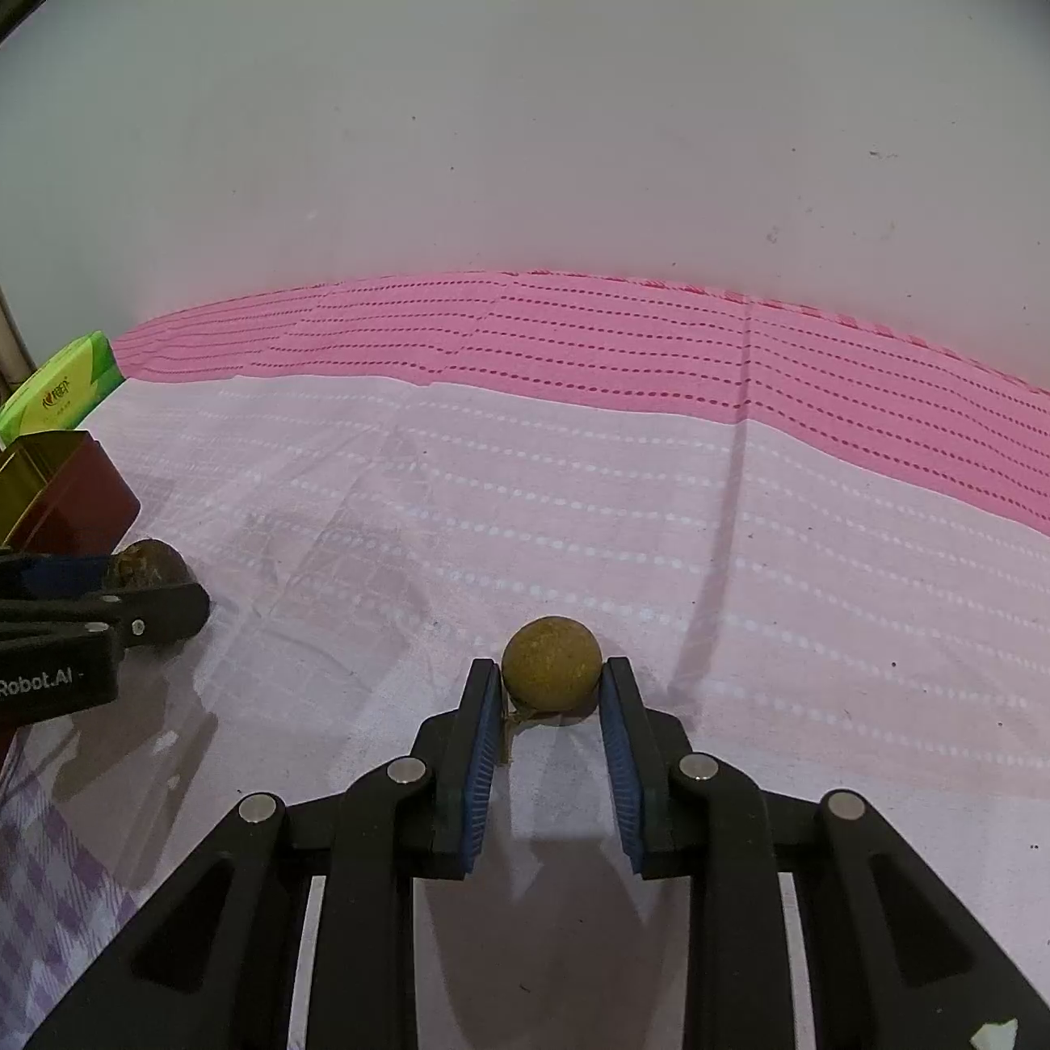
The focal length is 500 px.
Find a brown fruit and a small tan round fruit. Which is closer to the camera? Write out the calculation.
Brown fruit: at (147, 564), depth ≈ 13.9 cm
Small tan round fruit: at (552, 665), depth ≈ 11.2 cm
Compare the depths: 11.2 < 13.9
Closer to the camera: small tan round fruit
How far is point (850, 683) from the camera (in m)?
0.117
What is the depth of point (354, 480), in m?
0.187
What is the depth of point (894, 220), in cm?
19.7
